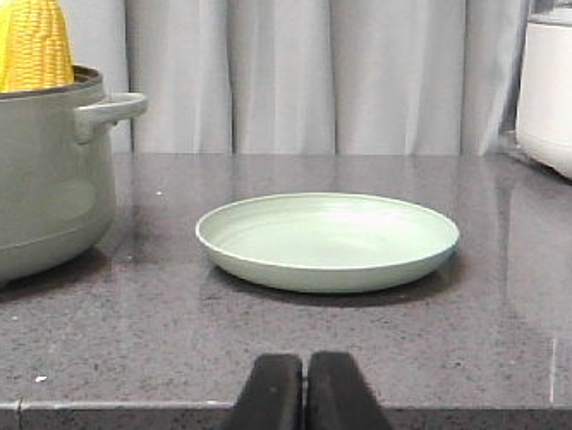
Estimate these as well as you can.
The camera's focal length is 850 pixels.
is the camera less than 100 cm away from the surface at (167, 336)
Yes.
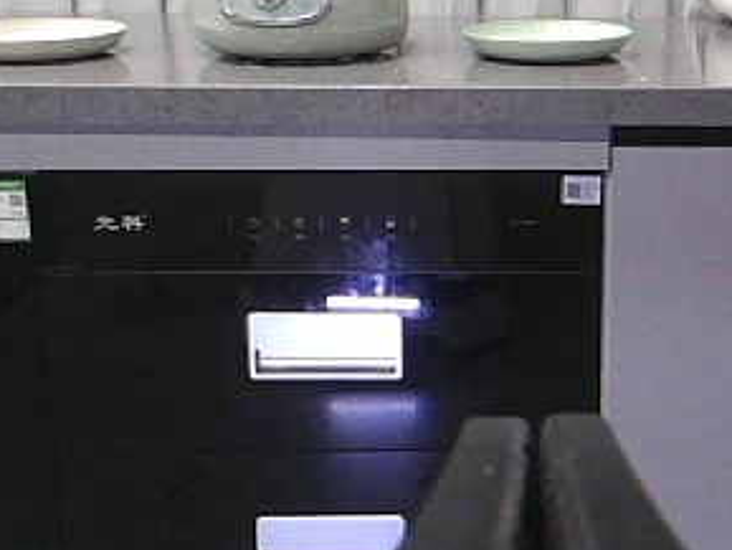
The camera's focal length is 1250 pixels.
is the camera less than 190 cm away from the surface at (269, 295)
Yes.
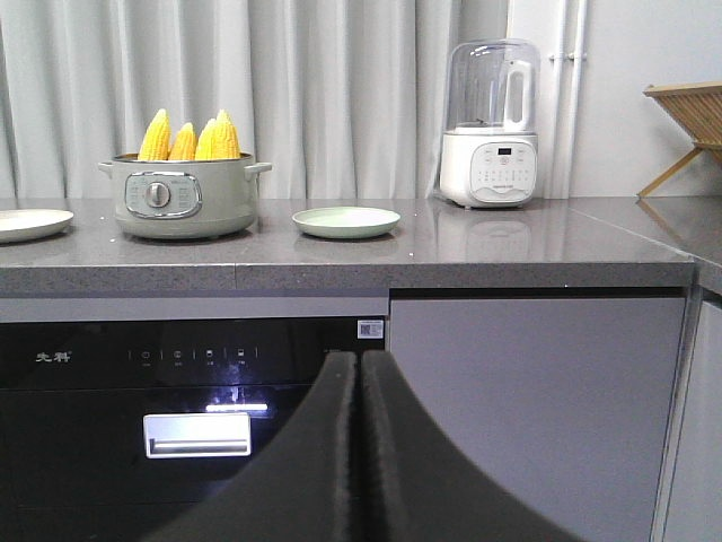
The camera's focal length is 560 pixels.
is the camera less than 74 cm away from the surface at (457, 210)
No.
